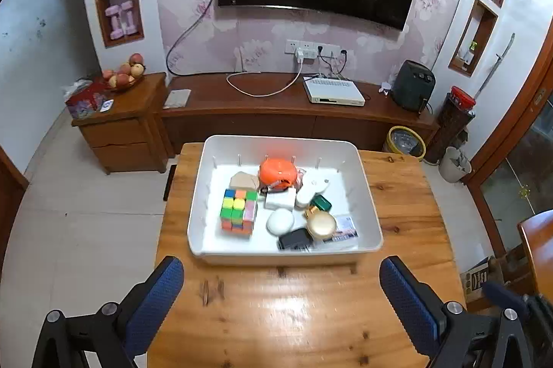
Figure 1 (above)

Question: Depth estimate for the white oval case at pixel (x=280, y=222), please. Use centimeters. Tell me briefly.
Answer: About 42.5cm.

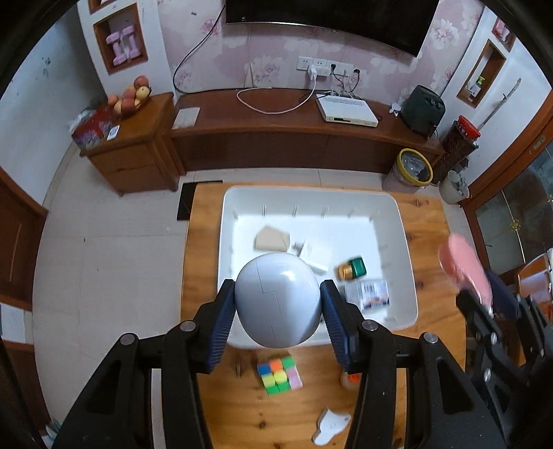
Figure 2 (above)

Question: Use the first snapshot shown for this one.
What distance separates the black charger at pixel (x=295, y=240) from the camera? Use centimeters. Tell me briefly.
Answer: Depth: 40.3cm.

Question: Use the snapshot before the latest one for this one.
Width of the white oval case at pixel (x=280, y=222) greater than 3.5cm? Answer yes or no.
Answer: Yes.

